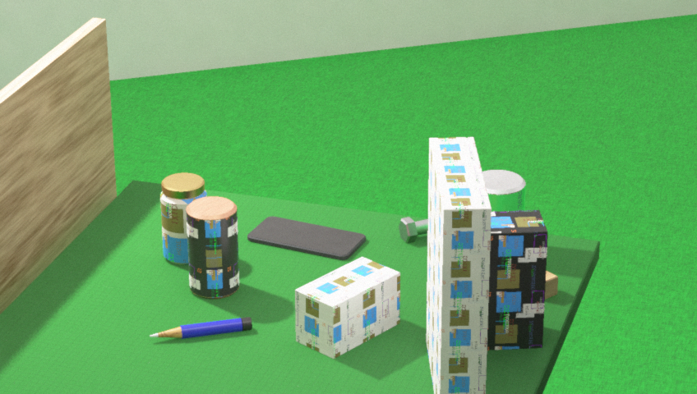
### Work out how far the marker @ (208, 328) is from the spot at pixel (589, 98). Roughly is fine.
8 ft.

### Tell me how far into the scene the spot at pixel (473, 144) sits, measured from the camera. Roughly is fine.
7 ft.

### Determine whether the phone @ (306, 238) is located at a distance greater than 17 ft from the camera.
No.

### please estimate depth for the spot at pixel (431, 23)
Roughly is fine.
17 ft.

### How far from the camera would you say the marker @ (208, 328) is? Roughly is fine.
8 ft.

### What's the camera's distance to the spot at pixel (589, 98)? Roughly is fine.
16 ft.

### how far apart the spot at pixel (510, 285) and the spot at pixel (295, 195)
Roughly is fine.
6 ft.

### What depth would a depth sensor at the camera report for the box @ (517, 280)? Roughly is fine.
8 ft.

